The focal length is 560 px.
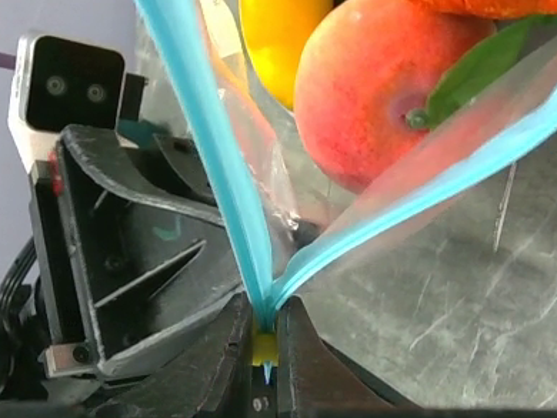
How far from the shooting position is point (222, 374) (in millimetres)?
90

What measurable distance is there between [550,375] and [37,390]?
237 millimetres

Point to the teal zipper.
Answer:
(169, 57)

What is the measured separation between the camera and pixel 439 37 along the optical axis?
0.171m

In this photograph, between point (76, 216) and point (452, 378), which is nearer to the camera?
point (76, 216)

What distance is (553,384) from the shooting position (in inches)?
10.02

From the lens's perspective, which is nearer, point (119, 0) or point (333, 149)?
point (333, 149)

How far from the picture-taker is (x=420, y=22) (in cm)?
17.0

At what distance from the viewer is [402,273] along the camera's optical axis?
0.331 meters

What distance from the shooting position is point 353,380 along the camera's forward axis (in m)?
0.088

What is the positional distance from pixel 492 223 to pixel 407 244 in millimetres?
58

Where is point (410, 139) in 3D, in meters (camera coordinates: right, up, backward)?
(0.042, 0.022, -0.181)

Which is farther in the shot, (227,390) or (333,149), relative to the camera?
(333,149)

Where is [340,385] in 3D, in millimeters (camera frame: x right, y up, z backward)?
(10, -27, -85)

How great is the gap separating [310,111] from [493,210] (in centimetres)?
13.8

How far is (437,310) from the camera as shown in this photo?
309 millimetres

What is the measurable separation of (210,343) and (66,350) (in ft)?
0.346

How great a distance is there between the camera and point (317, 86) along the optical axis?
0.182 metres
